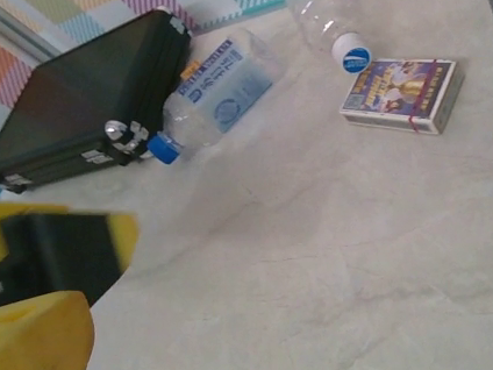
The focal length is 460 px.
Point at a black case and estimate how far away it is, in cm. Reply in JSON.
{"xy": [86, 114], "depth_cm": 53.0}
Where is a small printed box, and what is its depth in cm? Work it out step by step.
Position in the image: (409, 94)
Edges: (353, 86), (454, 99)
Apparent size = sqrt((454 - 353)^2 + (99 - 86)^2) = 102 px
Physical size ≈ 8.7 cm
Depth = focal length * physical size / apparent size = 460 * 8.7 / 102 = 39.2 cm
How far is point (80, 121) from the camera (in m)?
0.53
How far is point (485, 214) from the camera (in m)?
0.30
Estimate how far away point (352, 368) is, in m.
0.29
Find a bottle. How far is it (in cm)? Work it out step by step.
Position in the image: (323, 7)
Edges: (300, 31), (357, 2)
Apparent size = sqrt((357 - 300)^2 + (31 - 2)^2) = 64 px
Physical size ≈ 6.1 cm
Depth = focal length * physical size / apparent size = 460 * 6.1 / 64 = 43.8 cm
